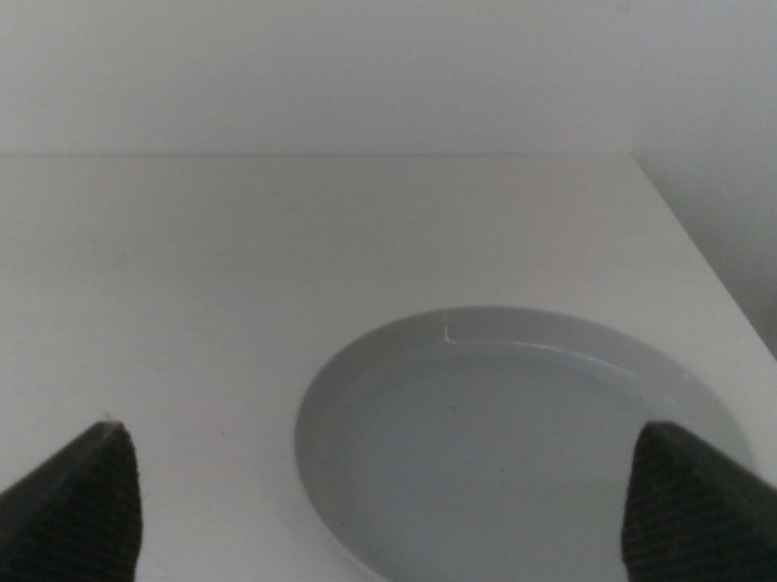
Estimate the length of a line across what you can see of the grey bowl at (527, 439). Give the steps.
Real size: about 18.7 cm
Opposite edges: (295, 448), (749, 448)
Size in the image = 749 - 295 = 454 px
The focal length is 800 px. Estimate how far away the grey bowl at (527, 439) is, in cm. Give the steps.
Distance from the camera = focal length * real size / size in the image = 800 * 18.7 / 454 = 33.0 cm
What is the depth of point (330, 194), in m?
0.574
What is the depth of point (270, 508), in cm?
32.0
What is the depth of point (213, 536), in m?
0.307
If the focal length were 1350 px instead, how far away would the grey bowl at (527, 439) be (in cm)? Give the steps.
Distance from the camera = focal length * real size / size in the image = 1350 * 18.7 / 454 = 55.6 cm
